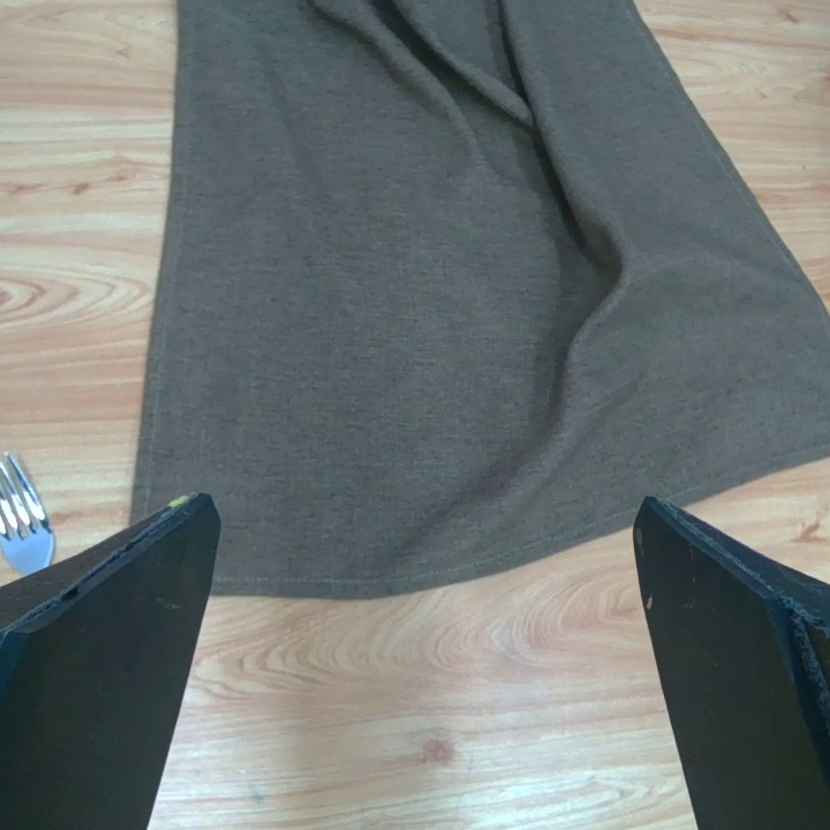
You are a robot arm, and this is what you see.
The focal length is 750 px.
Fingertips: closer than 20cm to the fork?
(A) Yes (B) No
(B)
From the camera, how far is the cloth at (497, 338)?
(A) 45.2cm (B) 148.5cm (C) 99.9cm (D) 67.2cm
(A)
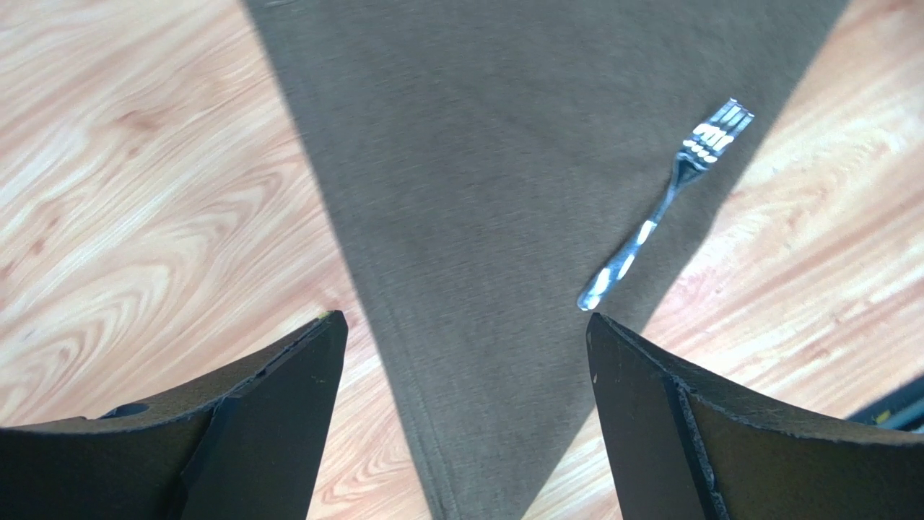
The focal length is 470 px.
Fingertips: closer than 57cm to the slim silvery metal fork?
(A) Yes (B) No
(A)
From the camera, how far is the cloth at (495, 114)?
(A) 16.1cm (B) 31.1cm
(B)
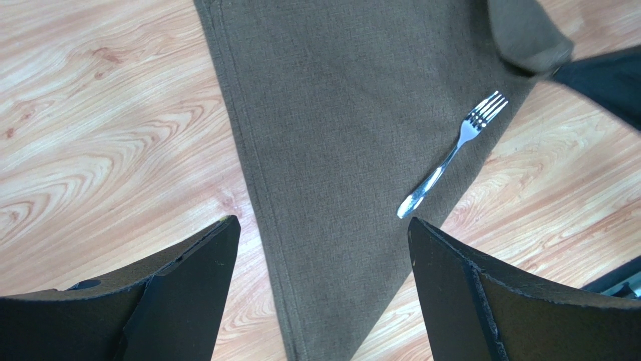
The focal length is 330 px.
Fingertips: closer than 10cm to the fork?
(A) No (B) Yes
(A)
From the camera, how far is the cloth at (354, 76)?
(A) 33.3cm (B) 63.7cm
(A)
